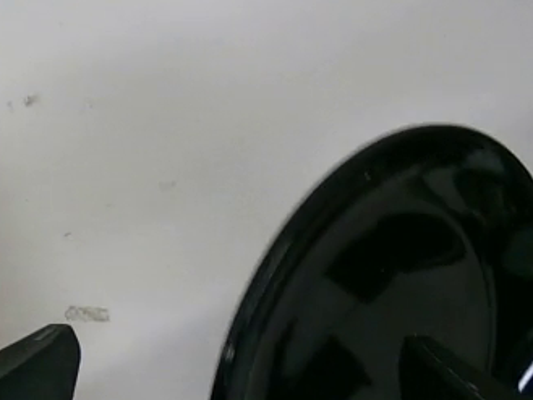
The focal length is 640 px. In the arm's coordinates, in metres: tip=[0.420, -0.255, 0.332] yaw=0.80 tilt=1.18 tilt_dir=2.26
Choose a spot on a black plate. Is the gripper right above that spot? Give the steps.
Black plate: pixel (384, 258)
Spot straight below the gripper: (235, 342)
Offset right in the picture ≈ 0.044 m
Offset up in the picture ≈ 0.028 m
Picture right, in the arm's axes = (cos(yaw), sin(yaw)) = (cos(0.80), sin(0.80)) = (0.697, 0.717)
Picture up, in the arm's axes = (-sin(yaw), cos(yaw)) = (-0.717, 0.697)
Move = offset right * picture right + offset up * picture up = 0.044 * (0.697, 0.717) + 0.028 * (-0.717, 0.697) = (0.011, 0.051) m
New position = tip + move = (0.420, -0.255) + (0.011, 0.051) = (0.431, -0.204) m
Distance to move = sqrt(0.011^2 + 0.051^2) = 0.052 m
Lined up (within 0.02 m)? 0.052 >= 0.02, so no
